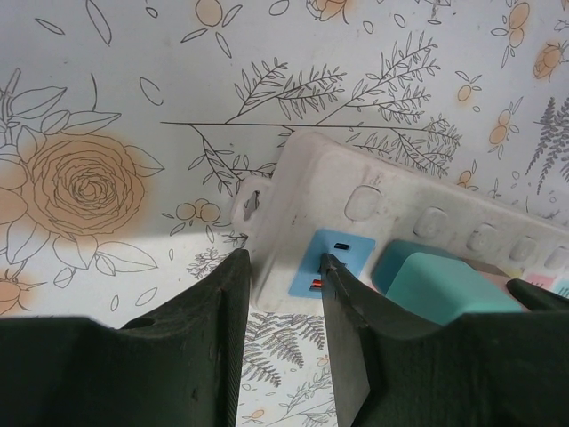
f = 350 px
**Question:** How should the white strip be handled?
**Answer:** Hold it by its outer casing and keep anything metal out of the holes.

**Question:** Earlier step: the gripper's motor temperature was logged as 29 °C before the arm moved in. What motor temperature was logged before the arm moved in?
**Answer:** The logged motor temperature was 29 °C.

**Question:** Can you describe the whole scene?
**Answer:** A white strip with a row of rounded bumps lies on a pale surface printed with flowers, leaves and orange patches. It has a blue square with two dark holes, and a teal block-like object is on it at the right. Two dark gripper fingers reach in from the bottom.

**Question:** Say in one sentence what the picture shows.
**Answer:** Dark gripper fingers are over a white plastic strip that looks like a power strip, lying on a floral-patterned surface.

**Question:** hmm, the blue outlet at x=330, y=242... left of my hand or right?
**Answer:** right

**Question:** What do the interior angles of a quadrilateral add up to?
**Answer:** 360 degrees

